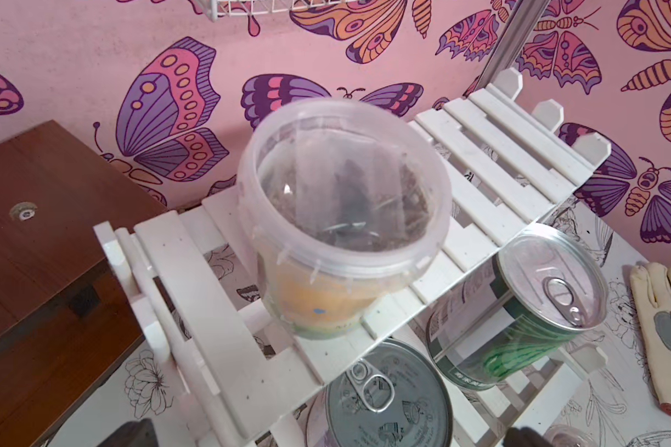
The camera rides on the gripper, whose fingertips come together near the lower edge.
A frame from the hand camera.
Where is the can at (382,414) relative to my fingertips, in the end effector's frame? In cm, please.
Move the gripper 2.9 cm right, 8.9 cm down and 7.9 cm forward.

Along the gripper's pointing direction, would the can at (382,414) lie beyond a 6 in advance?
no

